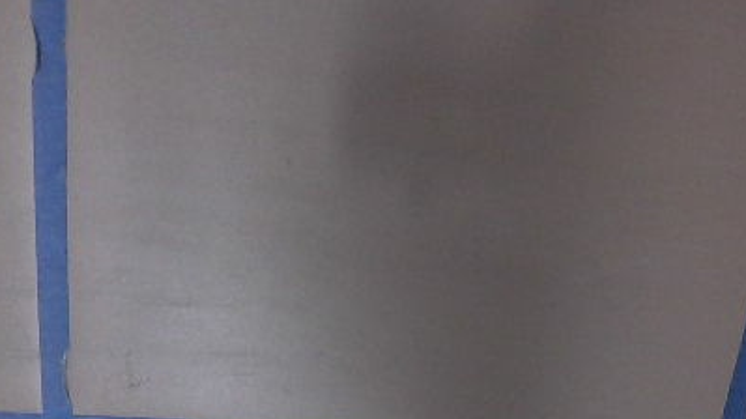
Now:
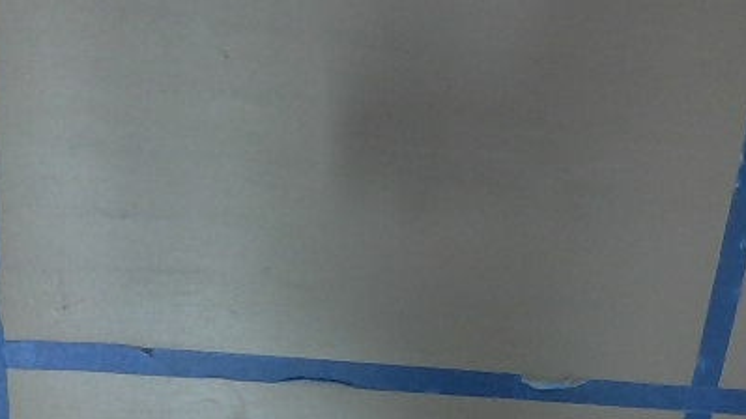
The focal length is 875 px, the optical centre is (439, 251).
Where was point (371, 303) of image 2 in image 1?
[415, 385]
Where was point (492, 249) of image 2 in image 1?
[530, 337]
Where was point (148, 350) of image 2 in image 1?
out of view
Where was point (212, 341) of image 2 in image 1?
[266, 417]
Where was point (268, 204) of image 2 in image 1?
[322, 295]
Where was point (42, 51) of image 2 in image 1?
[117, 156]
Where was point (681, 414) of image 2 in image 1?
out of view
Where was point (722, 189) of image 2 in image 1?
[745, 285]
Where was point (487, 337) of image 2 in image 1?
[522, 416]
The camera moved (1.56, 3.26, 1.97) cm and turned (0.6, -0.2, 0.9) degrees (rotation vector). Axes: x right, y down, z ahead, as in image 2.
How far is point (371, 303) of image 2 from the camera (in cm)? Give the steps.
Match in image 1: (415, 385)
Lens distortion: small
Without the rotation = (415, 385) rotated by (-0.6, 0.2, -0.9) degrees = (420, 395)
Disparity in y = 395 - 303 = 92 px
Pixels from centre = 395 - 251 = 144 px
Depth = (focal length × move down - pixels from centre × move ahead) / disparity = (875 × 3.26 - 144 × 1.97) / 92 = (2852.5 - 283.68) / 92 = 2568.82 / 92 = 27.9 cm
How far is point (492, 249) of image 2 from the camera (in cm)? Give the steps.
Match in image 1: (530, 337)
Lens distortion: small
Without the rotation = (530, 337) rotated by (-0.6, 0.2, -0.9) degrees = (535, 345)
Disparity in y = 345 - 249 = 96 px
Pixels from centre = 345 - 251 = 94 px
Depth = (focal length × move down - pixels from centre × move ahead) / disparity = (875 × 3.26 - 94 × 1.97) / 96 = (2852.5 - 185.18) / 96 = 2667.32 / 96 = 27.8 cm
